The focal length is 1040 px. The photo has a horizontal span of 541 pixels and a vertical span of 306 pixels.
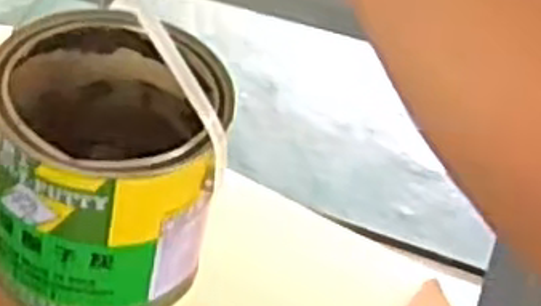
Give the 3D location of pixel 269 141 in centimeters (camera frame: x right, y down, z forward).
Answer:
(-0.1, -1.7, 156.4)

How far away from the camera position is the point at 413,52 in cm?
39.7

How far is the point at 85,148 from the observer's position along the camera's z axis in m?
0.763

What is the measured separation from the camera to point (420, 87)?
1.307ft

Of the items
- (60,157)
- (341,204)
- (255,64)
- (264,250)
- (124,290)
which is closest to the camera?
(60,157)

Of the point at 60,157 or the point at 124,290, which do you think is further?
the point at 124,290

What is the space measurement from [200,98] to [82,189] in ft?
0.314

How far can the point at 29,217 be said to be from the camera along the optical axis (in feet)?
2.138

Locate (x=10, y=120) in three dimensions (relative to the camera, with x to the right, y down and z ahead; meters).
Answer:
(-0.160, -0.019, 0.632)

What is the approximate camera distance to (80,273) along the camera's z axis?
678mm

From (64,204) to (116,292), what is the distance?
0.274 ft

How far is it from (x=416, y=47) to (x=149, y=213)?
0.305 m

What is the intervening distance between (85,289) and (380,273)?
0.480 meters

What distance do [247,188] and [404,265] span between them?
0.645 ft

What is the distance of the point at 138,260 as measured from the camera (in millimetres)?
677

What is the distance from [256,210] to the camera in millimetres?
1165

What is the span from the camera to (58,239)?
2.178 feet

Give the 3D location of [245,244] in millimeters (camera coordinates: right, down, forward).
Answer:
(-27, 100, 1147)

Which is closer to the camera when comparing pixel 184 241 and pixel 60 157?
pixel 60 157

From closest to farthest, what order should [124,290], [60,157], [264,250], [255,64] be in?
[60,157] < [124,290] < [264,250] < [255,64]

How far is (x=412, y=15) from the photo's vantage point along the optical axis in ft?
1.295

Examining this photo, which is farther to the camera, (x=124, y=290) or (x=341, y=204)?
(x=341, y=204)

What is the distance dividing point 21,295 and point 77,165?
138 mm
